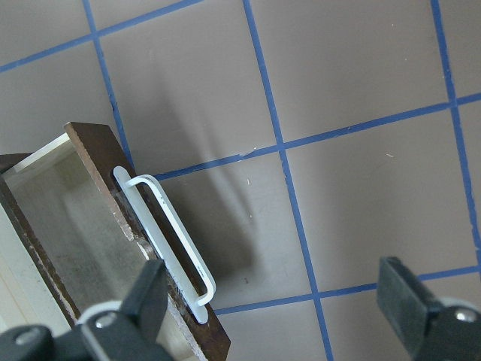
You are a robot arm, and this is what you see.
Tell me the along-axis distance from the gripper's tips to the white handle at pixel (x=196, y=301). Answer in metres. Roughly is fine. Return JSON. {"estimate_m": 0.21}
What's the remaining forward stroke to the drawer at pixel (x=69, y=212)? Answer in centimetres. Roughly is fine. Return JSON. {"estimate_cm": 28}
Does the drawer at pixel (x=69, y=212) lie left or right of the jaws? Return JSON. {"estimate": "left"}
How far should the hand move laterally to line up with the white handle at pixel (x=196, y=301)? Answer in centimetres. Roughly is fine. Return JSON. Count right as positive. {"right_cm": -7}
